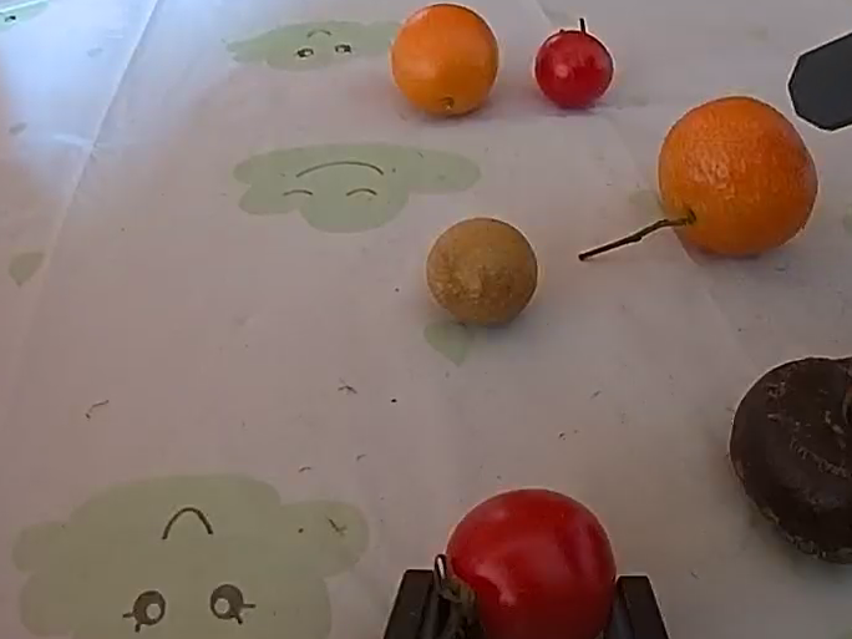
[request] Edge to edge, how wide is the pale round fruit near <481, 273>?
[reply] 2.4 centimeters
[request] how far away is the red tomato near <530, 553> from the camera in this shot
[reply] 11.0 centimeters
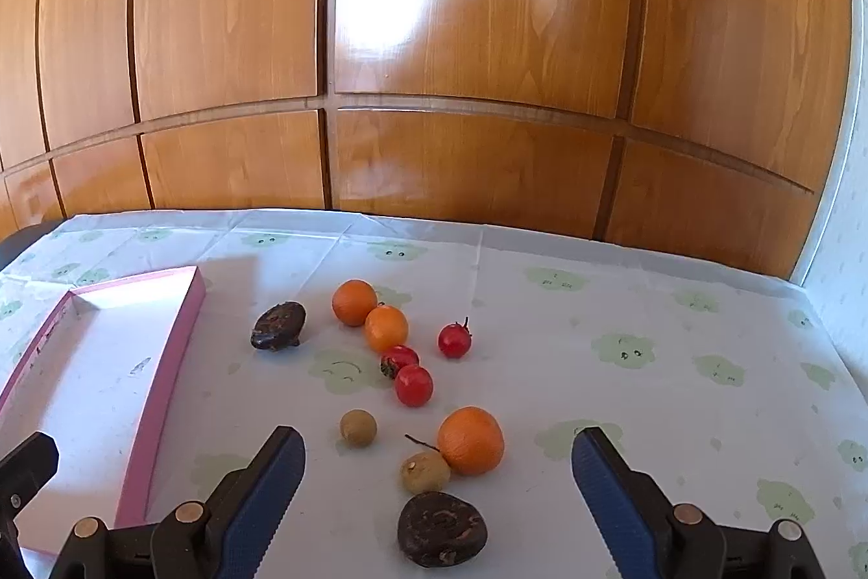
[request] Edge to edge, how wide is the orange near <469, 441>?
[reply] 3.7 centimeters
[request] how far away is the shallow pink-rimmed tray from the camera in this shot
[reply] 26.0 centimeters
